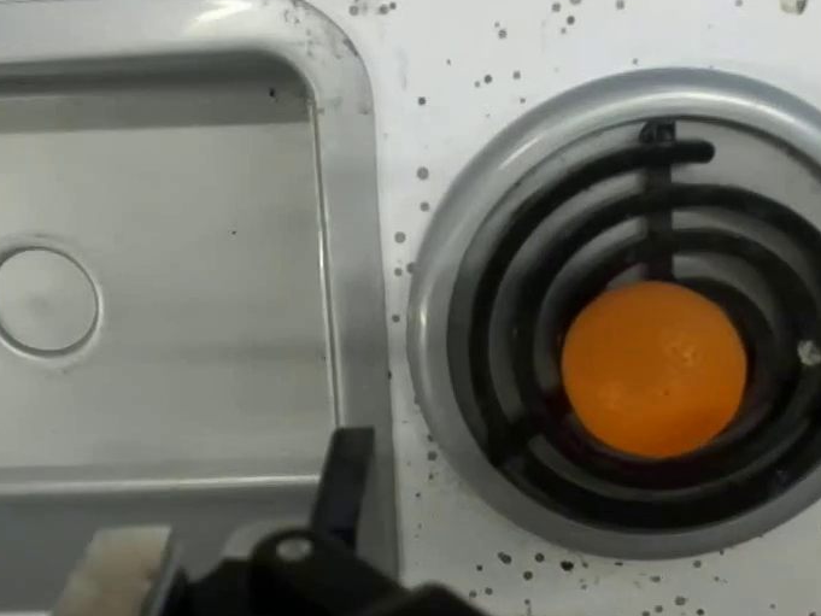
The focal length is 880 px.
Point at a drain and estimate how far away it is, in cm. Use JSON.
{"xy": [42, 298], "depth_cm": 31.0}
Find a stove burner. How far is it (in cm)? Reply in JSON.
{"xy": [669, 228], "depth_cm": 21.5}
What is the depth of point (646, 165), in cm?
21.2
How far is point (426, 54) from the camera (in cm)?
21.9
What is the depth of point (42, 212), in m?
0.300
